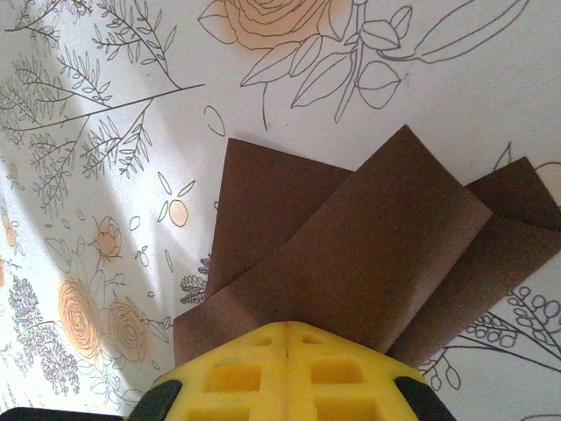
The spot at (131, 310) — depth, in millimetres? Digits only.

138

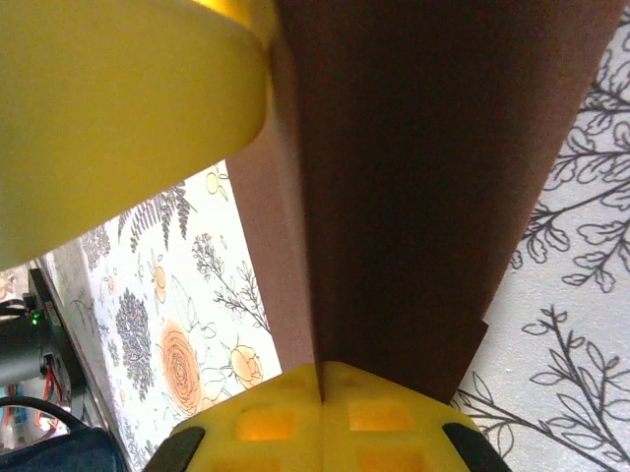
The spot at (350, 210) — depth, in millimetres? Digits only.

86

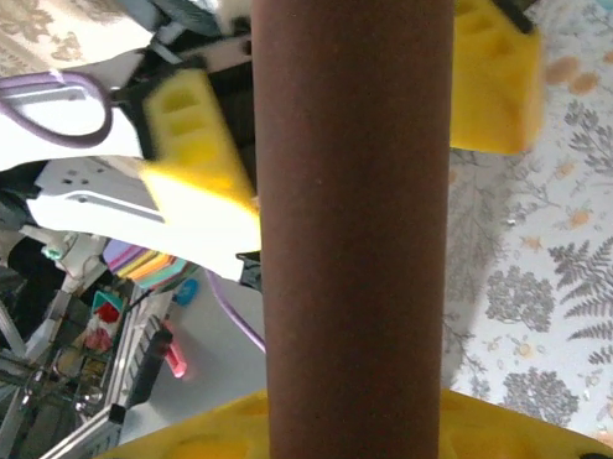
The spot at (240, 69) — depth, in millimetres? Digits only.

188

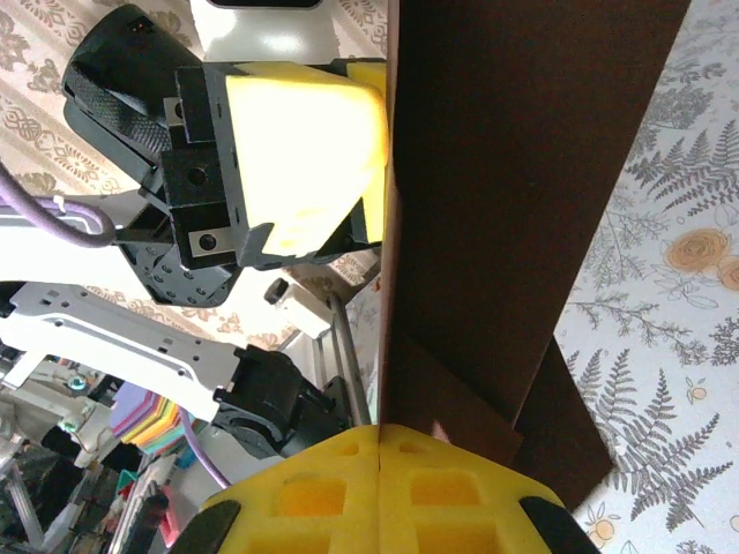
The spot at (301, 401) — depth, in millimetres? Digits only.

466

